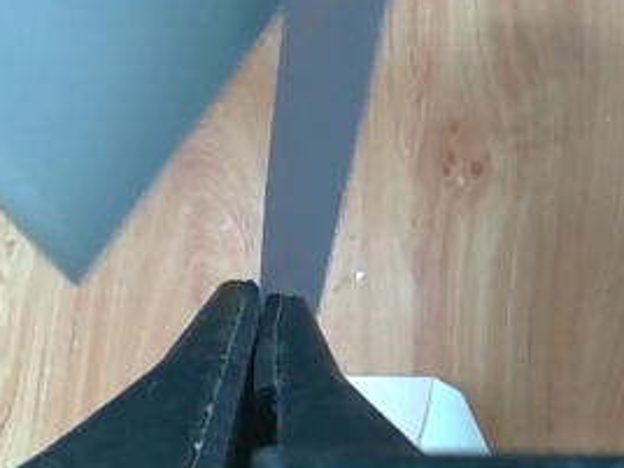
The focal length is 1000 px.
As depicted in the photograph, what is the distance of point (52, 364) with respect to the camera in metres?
0.409

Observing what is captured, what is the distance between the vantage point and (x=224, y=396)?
10.2 cm

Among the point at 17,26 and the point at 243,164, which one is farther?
the point at 243,164

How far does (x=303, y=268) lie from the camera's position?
0.446 ft

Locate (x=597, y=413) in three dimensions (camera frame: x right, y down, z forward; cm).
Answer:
(9.5, 6.0, 33.7)

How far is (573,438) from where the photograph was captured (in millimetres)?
338

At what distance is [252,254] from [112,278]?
62 mm

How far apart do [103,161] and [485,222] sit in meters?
0.251

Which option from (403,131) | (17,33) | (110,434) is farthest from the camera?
(403,131)

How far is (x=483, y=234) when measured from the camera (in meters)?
0.363

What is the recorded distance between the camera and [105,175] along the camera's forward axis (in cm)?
13.0

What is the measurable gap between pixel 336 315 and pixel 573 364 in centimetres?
8.7

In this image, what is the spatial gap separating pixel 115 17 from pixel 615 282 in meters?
0.254

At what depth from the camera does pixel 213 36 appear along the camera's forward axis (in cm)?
13.8

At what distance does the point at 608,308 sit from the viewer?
1.126ft

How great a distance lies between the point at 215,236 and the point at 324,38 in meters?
0.269

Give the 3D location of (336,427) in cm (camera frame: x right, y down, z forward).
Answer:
(0.2, 1.8, 9.3)

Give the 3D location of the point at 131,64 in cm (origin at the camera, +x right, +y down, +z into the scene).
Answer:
(-2.4, -2.3, 13.2)

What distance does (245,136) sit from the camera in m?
0.402

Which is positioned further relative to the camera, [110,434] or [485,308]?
[485,308]

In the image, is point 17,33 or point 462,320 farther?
point 462,320

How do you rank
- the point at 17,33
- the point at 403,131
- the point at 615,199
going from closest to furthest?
1. the point at 17,33
2. the point at 615,199
3. the point at 403,131

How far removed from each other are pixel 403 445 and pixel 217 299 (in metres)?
0.060
